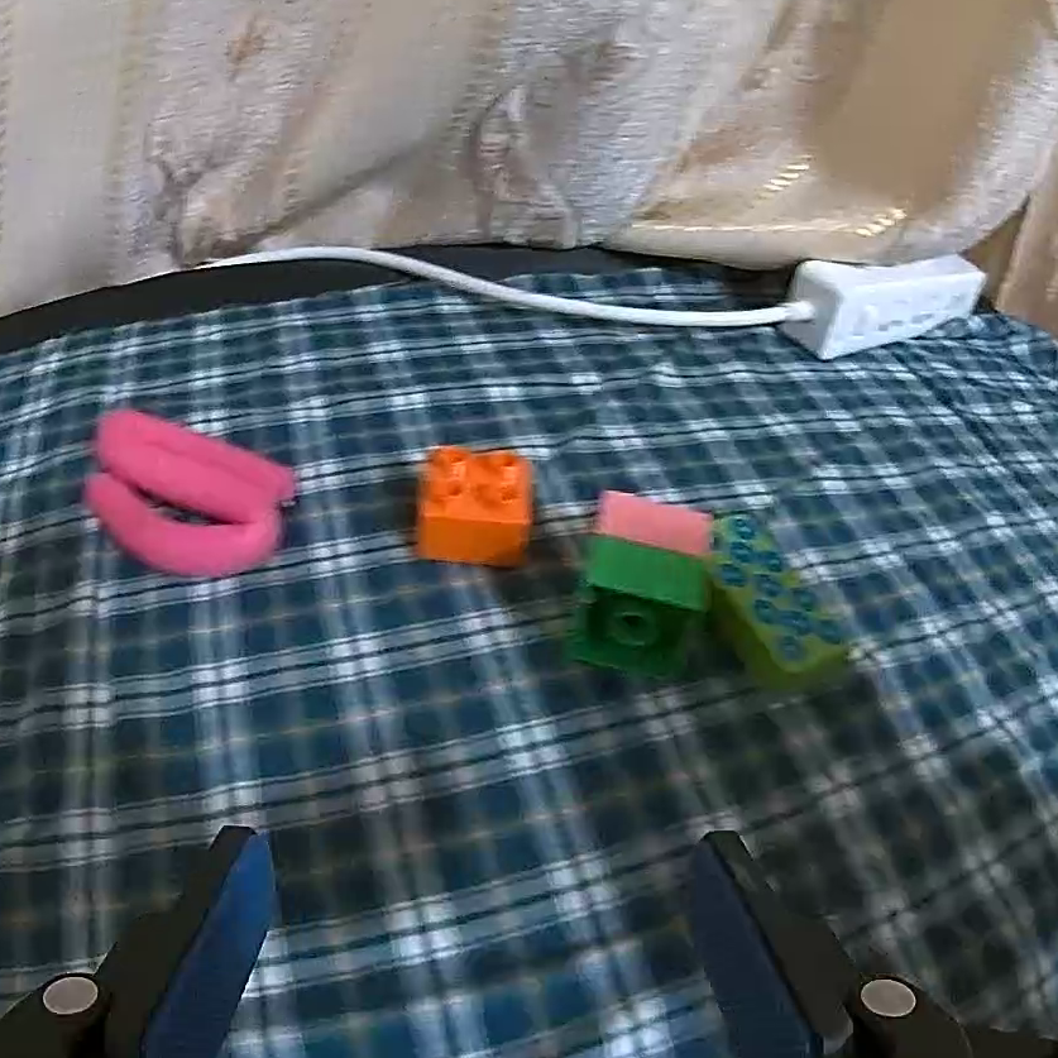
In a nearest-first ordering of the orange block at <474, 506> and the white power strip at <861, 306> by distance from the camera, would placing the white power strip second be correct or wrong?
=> correct
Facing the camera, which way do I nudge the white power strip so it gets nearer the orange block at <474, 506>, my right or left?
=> right
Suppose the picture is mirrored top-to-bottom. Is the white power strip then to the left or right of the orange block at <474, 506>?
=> right
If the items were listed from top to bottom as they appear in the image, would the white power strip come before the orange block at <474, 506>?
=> yes
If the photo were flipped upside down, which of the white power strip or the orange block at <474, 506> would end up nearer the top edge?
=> the orange block
